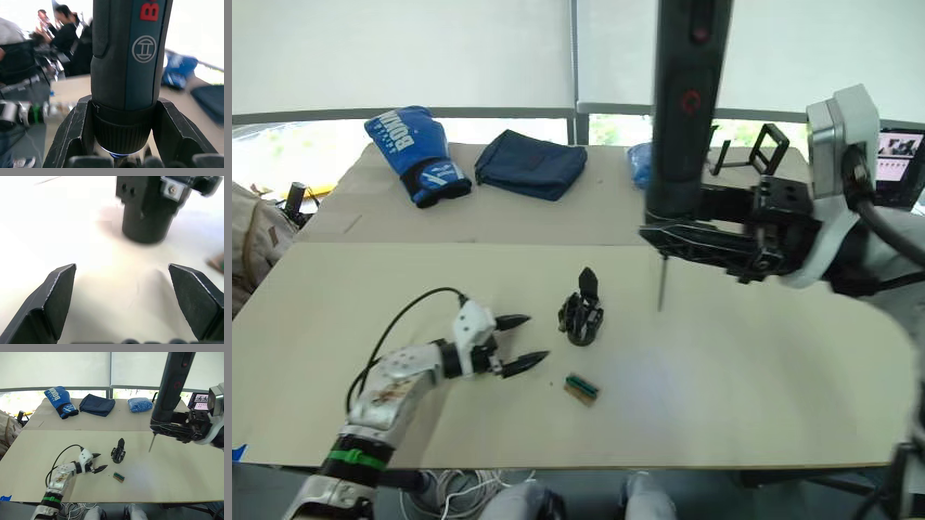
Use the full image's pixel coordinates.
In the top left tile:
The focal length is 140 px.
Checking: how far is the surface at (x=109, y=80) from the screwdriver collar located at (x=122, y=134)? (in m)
0.031m or so.
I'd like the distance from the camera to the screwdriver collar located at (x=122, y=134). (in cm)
7.4cm, roughly.
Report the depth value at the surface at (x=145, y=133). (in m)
Roughly 0.079m from the viewpoint.
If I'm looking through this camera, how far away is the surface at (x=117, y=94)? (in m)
0.065m, roughly.
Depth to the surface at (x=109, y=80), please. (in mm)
I'd estimate 64mm.
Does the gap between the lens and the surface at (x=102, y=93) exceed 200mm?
No
